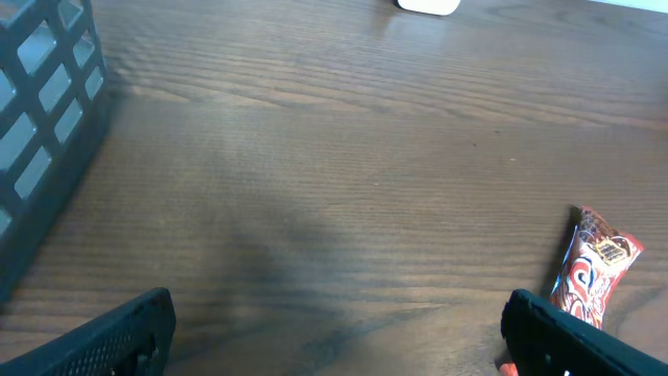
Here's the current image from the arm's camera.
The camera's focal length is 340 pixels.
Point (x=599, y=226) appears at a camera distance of 256 mm.
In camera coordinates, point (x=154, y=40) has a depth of 317 mm.
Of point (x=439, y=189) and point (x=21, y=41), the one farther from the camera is point (x=439, y=189).
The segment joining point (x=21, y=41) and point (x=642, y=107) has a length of 596 mm.
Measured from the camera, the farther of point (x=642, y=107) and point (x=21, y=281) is point (x=642, y=107).
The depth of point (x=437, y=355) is 201 mm.
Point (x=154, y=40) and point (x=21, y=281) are 235 mm apart.
